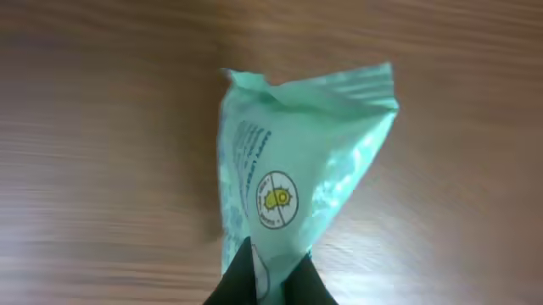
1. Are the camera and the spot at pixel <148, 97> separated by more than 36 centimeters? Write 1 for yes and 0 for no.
0
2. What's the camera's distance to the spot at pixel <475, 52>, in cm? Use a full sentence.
From the viewpoint of this photo, the spot at pixel <475, 52> is 15.9 centimeters away.
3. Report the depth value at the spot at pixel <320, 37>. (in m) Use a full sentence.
The camera is separated from the spot at pixel <320, 37> by 0.148 meters.
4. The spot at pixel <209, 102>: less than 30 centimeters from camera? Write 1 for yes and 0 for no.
1
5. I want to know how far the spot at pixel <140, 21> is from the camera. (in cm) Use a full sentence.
The depth of the spot at pixel <140, 21> is 13.7 centimeters.
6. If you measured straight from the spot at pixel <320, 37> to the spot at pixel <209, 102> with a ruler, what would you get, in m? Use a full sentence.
The direct distance between the spot at pixel <320, 37> and the spot at pixel <209, 102> works out to 0.070 meters.
